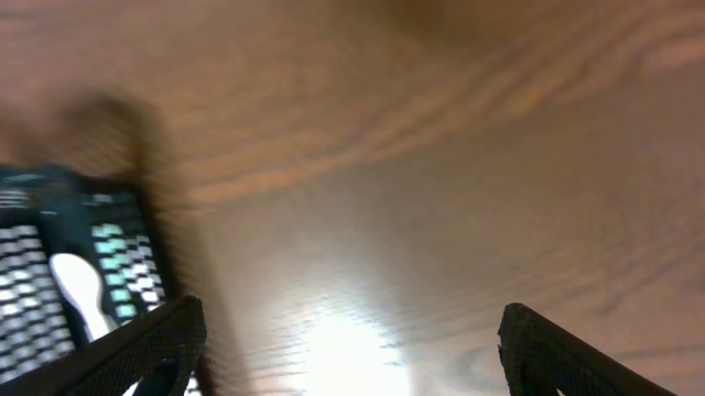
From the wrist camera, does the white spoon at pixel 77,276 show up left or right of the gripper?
Pretty sure it's left.
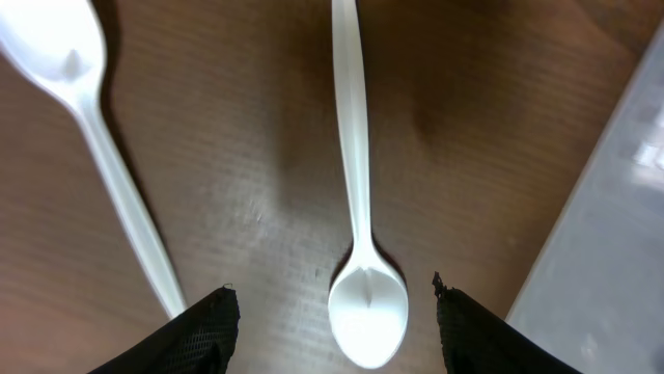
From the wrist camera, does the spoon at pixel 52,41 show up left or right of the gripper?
Pretty sure it's left.
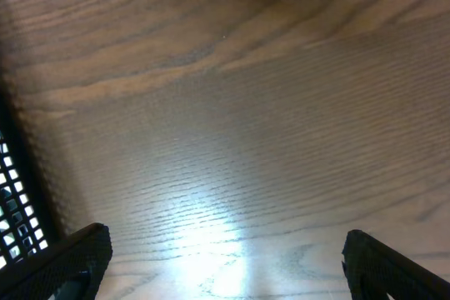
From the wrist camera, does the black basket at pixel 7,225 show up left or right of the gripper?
Pretty sure it's left.
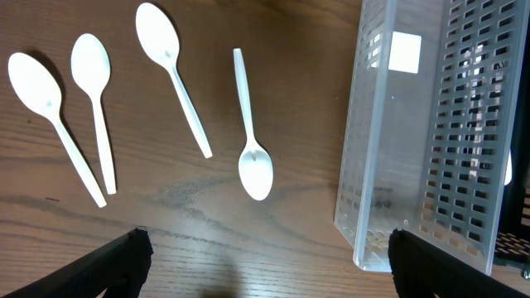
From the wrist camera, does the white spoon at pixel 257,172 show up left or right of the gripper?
Pretty sure it's left.
